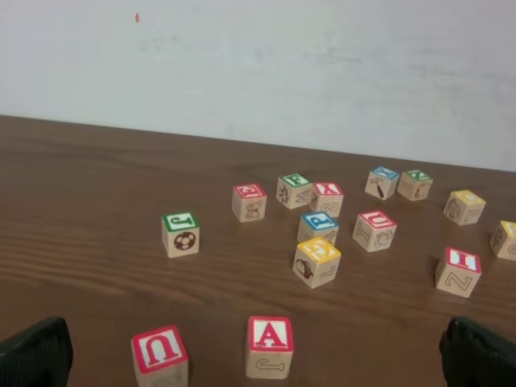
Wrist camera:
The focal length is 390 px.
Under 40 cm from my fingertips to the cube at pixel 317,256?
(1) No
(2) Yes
2
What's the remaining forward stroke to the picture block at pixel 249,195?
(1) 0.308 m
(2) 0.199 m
1
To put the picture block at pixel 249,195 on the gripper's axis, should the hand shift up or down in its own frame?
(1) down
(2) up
1
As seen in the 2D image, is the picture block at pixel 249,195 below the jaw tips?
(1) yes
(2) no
2
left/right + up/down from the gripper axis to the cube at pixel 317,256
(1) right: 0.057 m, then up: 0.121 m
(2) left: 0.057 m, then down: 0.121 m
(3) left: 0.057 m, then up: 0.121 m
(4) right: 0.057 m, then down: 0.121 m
4
